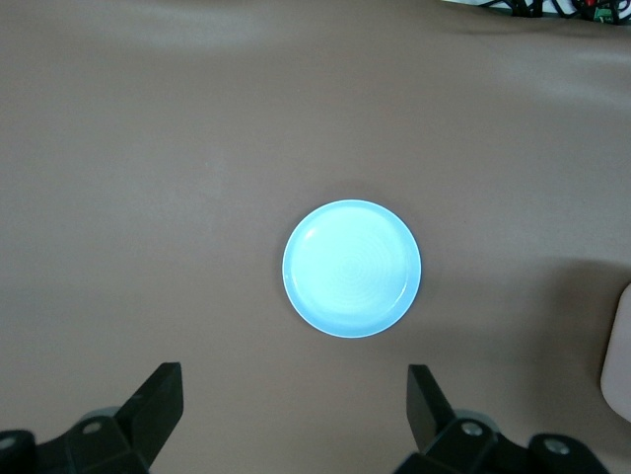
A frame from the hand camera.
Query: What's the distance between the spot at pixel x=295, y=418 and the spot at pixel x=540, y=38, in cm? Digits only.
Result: 63.1
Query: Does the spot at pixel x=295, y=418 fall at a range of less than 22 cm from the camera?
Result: no
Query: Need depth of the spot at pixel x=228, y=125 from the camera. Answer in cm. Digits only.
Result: 53.7
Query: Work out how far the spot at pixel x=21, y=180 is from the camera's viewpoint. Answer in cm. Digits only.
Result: 54.4
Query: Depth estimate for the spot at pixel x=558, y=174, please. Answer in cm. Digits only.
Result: 52.5
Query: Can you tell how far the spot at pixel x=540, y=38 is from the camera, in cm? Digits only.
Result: 52.7
